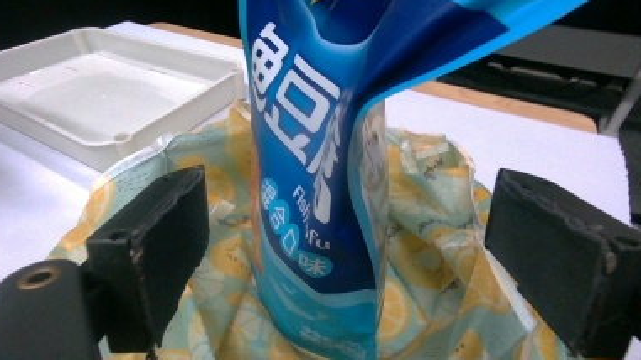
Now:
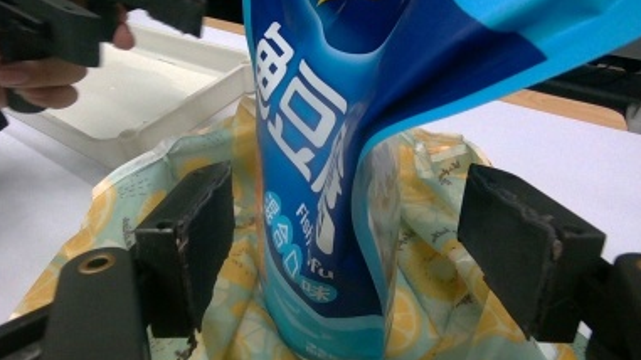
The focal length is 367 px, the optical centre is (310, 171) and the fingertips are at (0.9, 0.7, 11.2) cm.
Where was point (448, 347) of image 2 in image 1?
[436, 329]
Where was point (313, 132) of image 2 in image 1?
[308, 118]
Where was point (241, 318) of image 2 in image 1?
[237, 308]
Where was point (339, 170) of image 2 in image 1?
[336, 141]
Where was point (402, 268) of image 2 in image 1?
[391, 260]
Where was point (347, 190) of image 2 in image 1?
[343, 159]
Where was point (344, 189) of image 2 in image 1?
[340, 156]
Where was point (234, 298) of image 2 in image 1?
[230, 289]
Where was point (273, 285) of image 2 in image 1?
[268, 271]
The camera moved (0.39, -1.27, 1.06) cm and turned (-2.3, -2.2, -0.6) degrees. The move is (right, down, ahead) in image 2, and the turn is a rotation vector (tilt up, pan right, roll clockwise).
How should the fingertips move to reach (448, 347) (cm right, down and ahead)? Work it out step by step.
Match in image 1: (436, 329)
Lens distortion: small
With the camera's turn undone = (436, 329) rotated by (2.3, 2.2, 0.6) degrees = (448, 315)
Disparity in y = 315 - 347 = -32 px
Pixels from centre = 315 - 171 = 144 px
Depth = (focal length · move down - pixels from centre · move ahead) / disparity = (367 · (-1.27) - 144 · 1.06) / (-32) = (-466.09 - 152.64) / (-32) = -618.73 / (-32) = 19.3 cm
Right of the camera ≈ 7.3 cm
Down from the camera ≈ 9.4 cm
From the fingertips = (right, down, depth) - fingertips = (7.3, 9.4, 19.3) - (0.9, 0.7, 11.2) = (6.4, 8.7, 8.1) cm
Would closing now pinch that exact spot? no
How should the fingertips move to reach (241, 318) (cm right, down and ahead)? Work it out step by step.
Match in image 1: (237, 308)
Lens distortion: small
With the camera's turn undone = (237, 308) rotated by (2.3, 2.2, 0.6) degrees = (251, 290)
Disparity in y = 290 - 318 = -28 px
Pixels from centre = 290 - 171 = 119 px
Depth = (focal length · move down - pixels from centre · move ahead) / disparity = (367 · (-1.27) - 119 · 1.06) / (-28) = (-466.09 - 126.14) / (-28) = -592.23 / (-28) = 21.2 cm
Right of the camera = (x - centre x) · depth / focal length = (241 - 310) · 21.2 / 367 = -4.0 cm
Down from the camera = (y - centre y) · depth / focal length = (318 - 171) · 21.2 / 367 = 8.5 cm
From the fingertips = (right, down, depth) - fingertips = (-4.0, 8.5, 21.2) - (0.9, 0.7, 11.2) = (-4.9, 7.8, 10.0) cm
Would closing now pinch that exact spot? no
